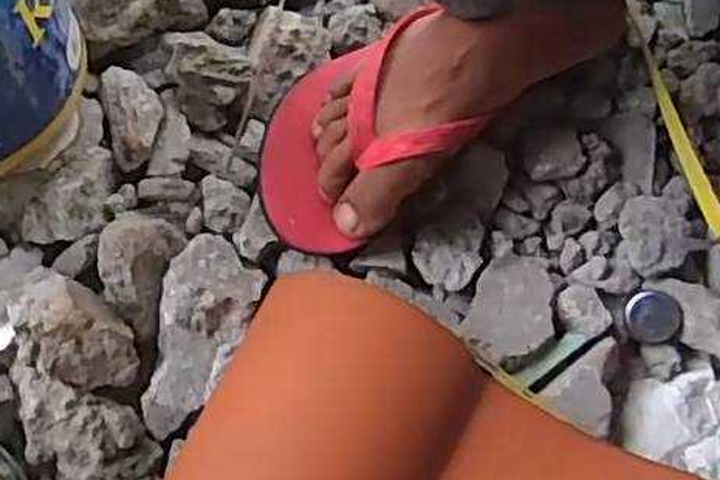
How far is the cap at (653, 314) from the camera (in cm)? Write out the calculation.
Opposite edges: (623, 317), (683, 317)
Physical size ≈ 3.8 cm
Size in the image = 683 - 623 = 60 px
Focal length ≈ 880 px
Distance from the camera = focal length * physical size / size in the image = 880 * 3.8 / 60 = 55.7 cm
